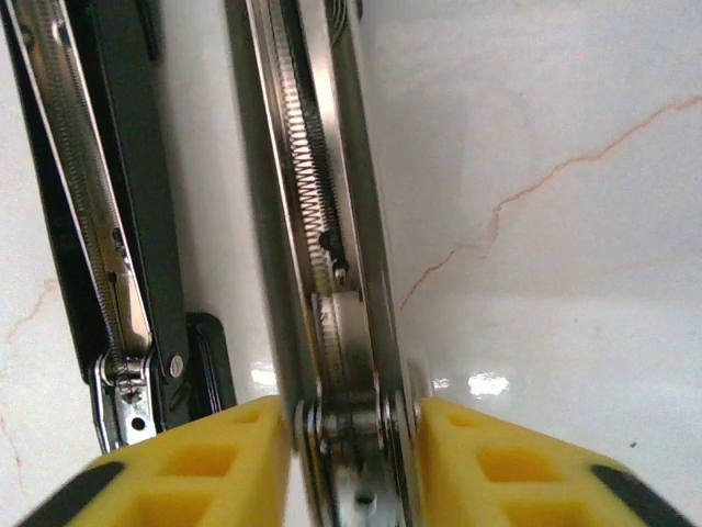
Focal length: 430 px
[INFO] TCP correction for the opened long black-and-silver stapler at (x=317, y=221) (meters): 0.008 left, 0.041 up
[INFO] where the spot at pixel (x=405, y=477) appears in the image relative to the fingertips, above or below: below
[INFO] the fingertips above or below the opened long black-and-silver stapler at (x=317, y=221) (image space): below
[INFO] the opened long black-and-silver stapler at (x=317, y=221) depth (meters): 0.087
